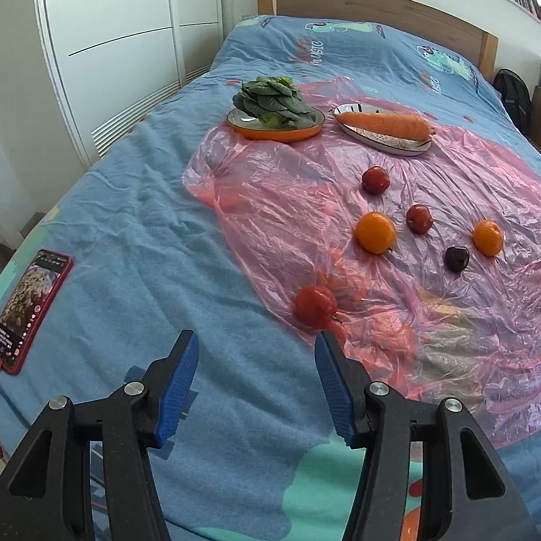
Ignore everything else; how wide is the red fruit?
Options: 18 mm | 34 mm | 9 mm
Answer: 34 mm
Identify the one closer to the camera: the bedspread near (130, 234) or the red fruit.
Options: the bedspread | the red fruit
Answer: the red fruit
Straight-line distance, the red fruit near (314, 306) to the bedspread?
Options: 60 mm | 114 mm | 214 mm | 403 mm
Answer: 214 mm
